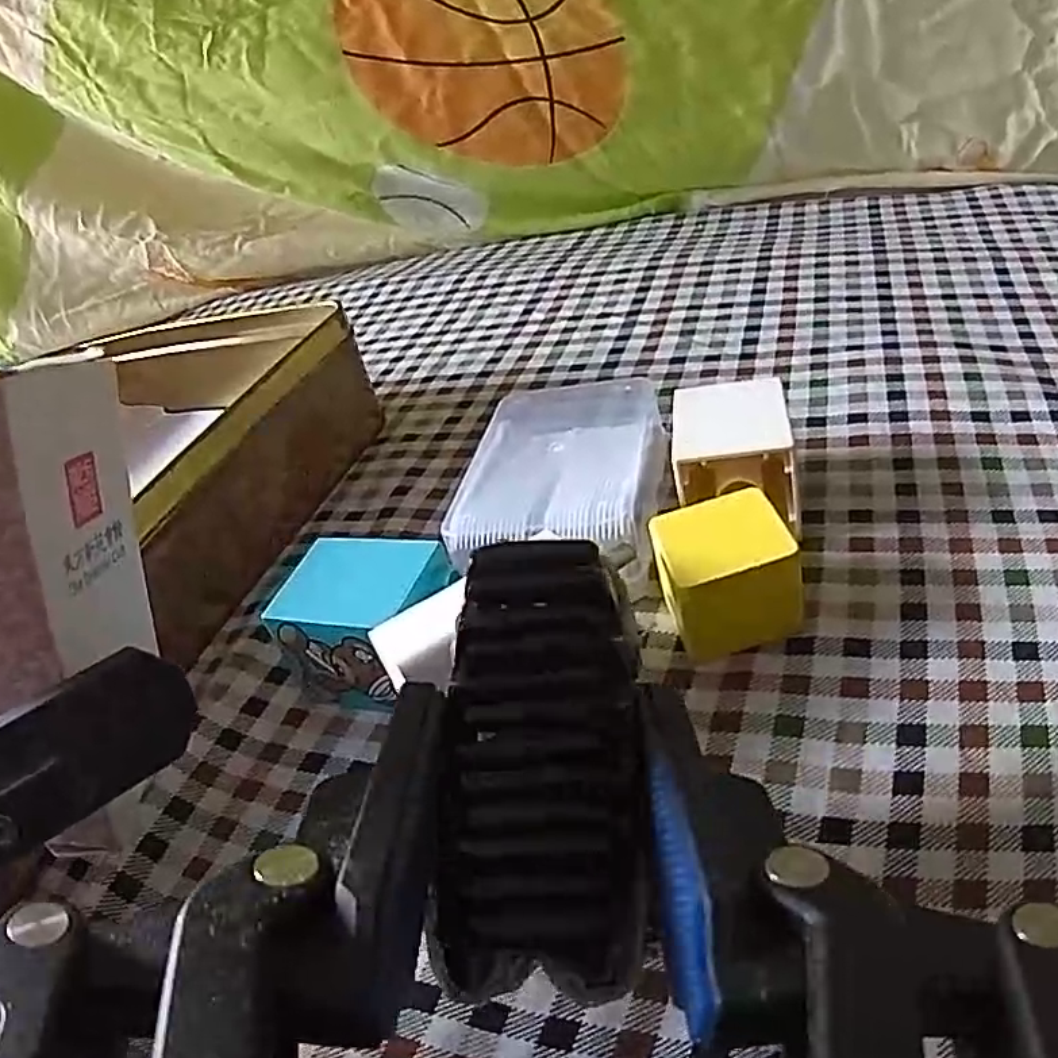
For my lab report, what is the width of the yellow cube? 1.2 inches
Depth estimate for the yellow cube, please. 7.1 inches
